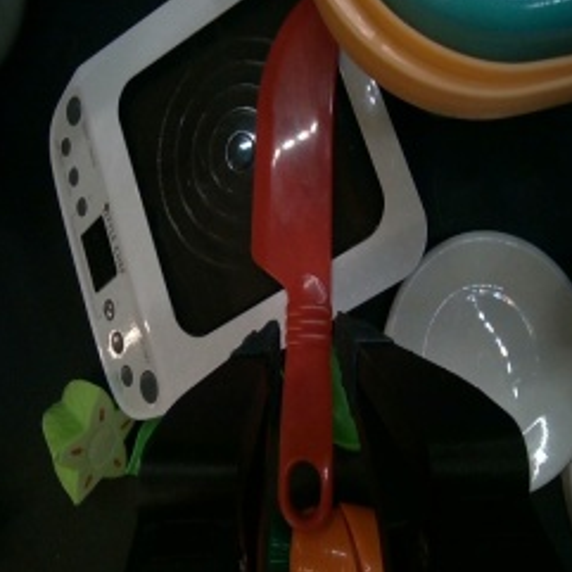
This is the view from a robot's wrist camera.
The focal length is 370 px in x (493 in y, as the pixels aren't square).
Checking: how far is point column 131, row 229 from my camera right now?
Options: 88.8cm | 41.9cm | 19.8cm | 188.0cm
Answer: 19.8cm
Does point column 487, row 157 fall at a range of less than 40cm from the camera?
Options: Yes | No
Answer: Yes
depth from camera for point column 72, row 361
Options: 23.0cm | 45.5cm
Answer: 23.0cm
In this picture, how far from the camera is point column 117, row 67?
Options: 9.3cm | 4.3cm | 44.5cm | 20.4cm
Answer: 20.4cm
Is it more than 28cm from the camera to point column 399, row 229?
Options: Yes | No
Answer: No
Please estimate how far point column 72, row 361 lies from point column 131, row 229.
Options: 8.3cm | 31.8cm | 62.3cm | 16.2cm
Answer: 8.3cm
